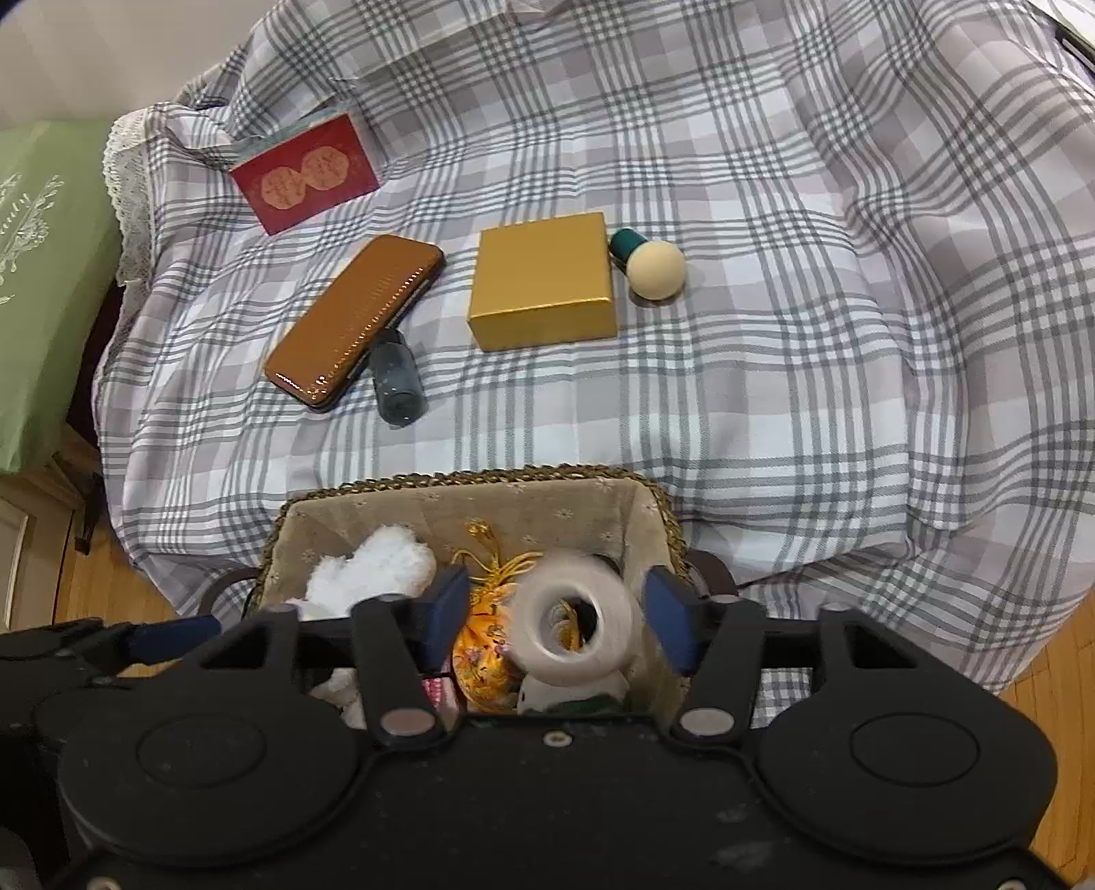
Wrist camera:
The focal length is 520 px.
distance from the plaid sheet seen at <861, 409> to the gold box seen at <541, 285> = 8 inches
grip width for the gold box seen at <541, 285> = 3 inches
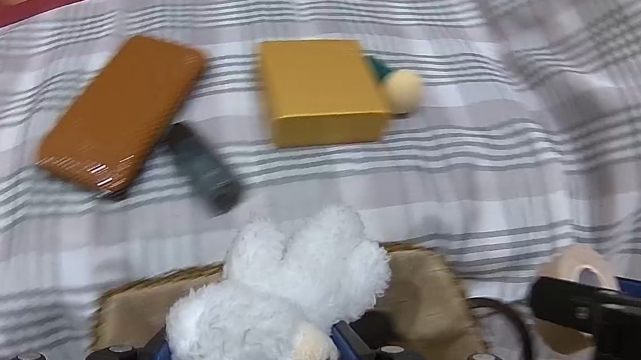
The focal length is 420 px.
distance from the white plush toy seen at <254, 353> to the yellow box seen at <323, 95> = 9 inches
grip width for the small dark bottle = 1 inch
